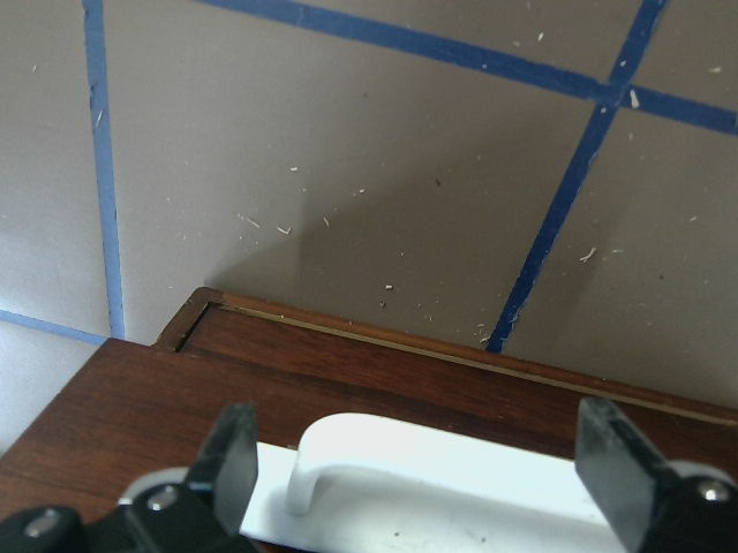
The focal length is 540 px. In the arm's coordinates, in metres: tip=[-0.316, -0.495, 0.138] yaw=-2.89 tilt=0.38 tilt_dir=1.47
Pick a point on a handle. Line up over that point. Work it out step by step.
Handle: pixel (392, 455)
Going straight down, the gripper lands at: (440, 206)
Error right in the picture ≈ -0.007 m
Error up in the picture ≈ -0.020 m
Picture right, in the arm's axes = (cos(yaw), sin(yaw)) = (cos(-2.89), sin(-2.89)) = (-0.969, -0.249)
Picture up, in the arm's axes = (-sin(yaw), cos(yaw)) = (0.249, -0.969)
Move = error right * picture right + error up * picture up = -0.007 * (-0.969, -0.249) + (-0.020) * (0.249, -0.969) = (0.002, 0.021) m
Target = tip + move = (-0.316, -0.495) + (0.002, 0.021) = (-0.314, -0.474) m
Distance to move = sqrt(0.002^2 + 0.021^2) = 0.021 m
Lined up before the move (within 0.02 m)? 0.021 >= 0.02, so no
